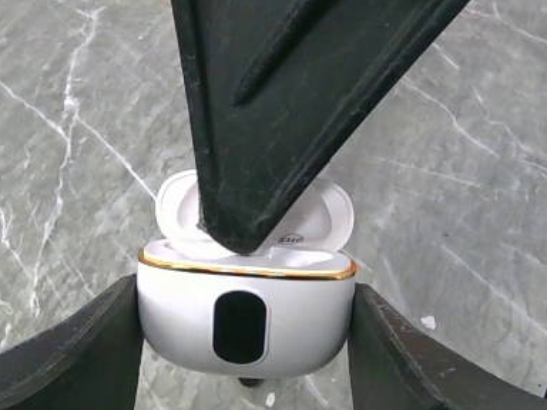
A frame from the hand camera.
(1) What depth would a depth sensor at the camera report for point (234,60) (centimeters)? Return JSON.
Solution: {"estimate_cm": 11.9}
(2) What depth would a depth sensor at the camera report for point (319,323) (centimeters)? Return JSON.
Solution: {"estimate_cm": 12.9}
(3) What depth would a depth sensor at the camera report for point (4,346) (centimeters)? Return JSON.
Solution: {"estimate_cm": 35.6}
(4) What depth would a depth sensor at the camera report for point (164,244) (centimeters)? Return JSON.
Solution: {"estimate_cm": 13.6}
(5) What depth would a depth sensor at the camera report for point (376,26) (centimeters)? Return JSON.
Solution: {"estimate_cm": 11.4}
